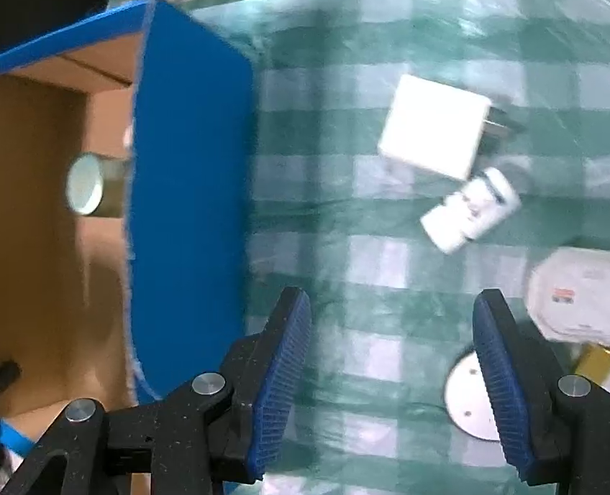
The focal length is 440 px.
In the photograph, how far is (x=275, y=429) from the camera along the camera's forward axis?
0.281ft

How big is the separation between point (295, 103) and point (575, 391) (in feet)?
0.809

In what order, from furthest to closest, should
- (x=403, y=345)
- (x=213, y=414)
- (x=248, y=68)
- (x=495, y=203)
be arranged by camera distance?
(x=248, y=68)
(x=403, y=345)
(x=495, y=203)
(x=213, y=414)

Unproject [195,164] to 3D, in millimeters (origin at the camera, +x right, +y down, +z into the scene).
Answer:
(-61, -44, 236)

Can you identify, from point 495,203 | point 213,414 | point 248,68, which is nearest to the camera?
point 213,414

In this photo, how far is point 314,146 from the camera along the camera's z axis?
27.3cm

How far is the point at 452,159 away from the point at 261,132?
0.131 m

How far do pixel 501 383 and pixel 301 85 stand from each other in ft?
0.777

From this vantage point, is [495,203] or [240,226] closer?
[495,203]

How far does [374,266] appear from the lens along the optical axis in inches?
10.27

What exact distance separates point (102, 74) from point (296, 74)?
0.158 m

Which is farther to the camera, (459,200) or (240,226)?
(240,226)

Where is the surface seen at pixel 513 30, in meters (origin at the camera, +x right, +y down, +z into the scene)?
(0.121, -0.128, 0.219)

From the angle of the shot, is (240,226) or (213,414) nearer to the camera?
(213,414)

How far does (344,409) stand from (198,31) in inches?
9.56

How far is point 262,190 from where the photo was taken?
287mm

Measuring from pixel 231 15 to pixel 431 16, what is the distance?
148 mm

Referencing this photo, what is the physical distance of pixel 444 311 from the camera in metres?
0.246

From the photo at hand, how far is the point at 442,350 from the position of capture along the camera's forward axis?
0.247 meters

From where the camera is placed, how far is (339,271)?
270mm

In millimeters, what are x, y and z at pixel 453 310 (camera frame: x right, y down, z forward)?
(84, 38, 244)

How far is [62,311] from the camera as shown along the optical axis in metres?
0.377

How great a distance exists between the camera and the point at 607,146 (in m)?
0.203
